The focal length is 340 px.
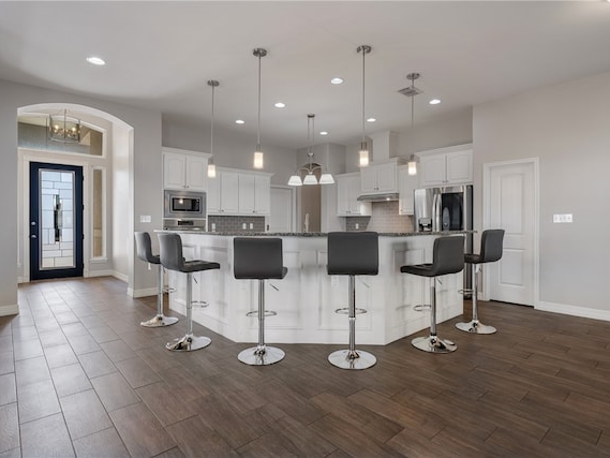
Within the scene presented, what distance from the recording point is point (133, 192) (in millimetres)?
5443

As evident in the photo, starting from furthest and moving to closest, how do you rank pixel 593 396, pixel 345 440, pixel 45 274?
pixel 45 274 > pixel 593 396 > pixel 345 440

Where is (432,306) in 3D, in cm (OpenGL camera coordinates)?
(123, -74, -318)

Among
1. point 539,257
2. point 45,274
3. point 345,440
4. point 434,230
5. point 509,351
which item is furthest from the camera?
point 45,274

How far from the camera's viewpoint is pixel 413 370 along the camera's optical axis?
2674mm

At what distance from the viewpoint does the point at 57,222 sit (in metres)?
7.25

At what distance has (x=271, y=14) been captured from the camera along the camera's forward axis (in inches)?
115

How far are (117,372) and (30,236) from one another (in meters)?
5.93

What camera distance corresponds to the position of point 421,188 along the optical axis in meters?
5.89

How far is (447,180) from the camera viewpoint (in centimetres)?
558

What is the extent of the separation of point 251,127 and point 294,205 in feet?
7.50

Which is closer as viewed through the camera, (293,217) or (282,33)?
(282,33)

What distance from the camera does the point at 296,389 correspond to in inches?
93.8

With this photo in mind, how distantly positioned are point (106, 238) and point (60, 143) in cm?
219

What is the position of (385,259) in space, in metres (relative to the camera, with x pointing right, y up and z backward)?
(0.78, -0.29, -3.22)

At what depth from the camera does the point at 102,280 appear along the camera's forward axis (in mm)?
7047

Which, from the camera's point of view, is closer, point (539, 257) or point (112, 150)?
point (539, 257)

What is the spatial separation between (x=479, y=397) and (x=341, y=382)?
3.11ft

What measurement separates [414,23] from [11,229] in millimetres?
5305

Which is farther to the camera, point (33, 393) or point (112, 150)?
point (112, 150)

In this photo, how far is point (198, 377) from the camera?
2.61 m

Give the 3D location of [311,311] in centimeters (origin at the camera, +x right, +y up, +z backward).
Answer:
(7, -82, -332)

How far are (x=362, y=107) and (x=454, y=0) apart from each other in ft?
8.06
